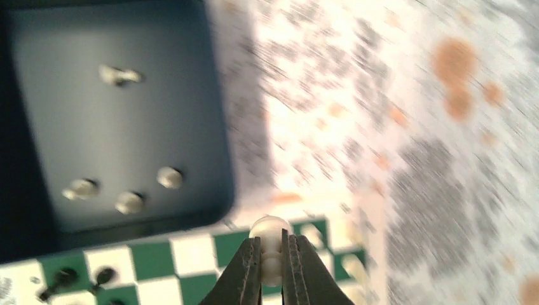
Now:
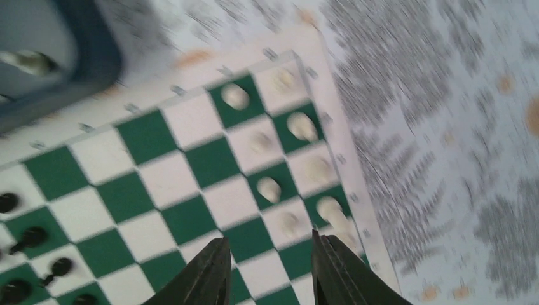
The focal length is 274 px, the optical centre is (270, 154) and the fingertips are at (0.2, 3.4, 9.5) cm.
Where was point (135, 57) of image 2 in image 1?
[245, 187]
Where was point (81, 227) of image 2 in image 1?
out of view
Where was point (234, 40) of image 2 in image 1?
[321, 191]
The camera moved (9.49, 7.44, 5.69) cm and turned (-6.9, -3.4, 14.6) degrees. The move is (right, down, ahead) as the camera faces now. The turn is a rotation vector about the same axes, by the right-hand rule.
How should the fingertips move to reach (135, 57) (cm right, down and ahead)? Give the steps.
Same point in image 1: (245, 187)
Lens distortion: small
With the camera's turn undone = (245, 187) rotated by (6.9, 3.4, -14.6) degrees = (266, 157)
Disparity in x = 266 - 135 = 131 px
Pixels from centre = 266 - 270 = -4 px
Depth = (focal length * move right - pixels from centre * move ahead) / disparity = (274 * 9.49 - (-4) * 5.69) / 131 = (2600.26 - (-22.76)) / 131 = 2623.02 / 131 = 20.0 cm
Right of the camera ~ -10.0 cm
Down from the camera ~ -7.2 cm
Offset = (right, down, depth) - fingertips = (-10.0, -7.2, 20.0) - (0.2, 3.4, 9.5) = (-10.2, -10.6, 10.5) cm
Would closing now pinch that exact spot? no
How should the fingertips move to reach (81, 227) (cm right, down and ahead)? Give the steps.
Same point in image 1: out of view, so can't triangulate
Depth ~ 21.5 cm
Right of the camera ~ -15.1 cm
Down from the camera ~ 5.8 cm
Offset = (right, down, depth) - fingertips = (-15.1, 5.8, 21.5) - (0.2, 3.4, 9.5) = (-15.3, 2.4, 12.0) cm
Would closing now pinch that exact spot? no
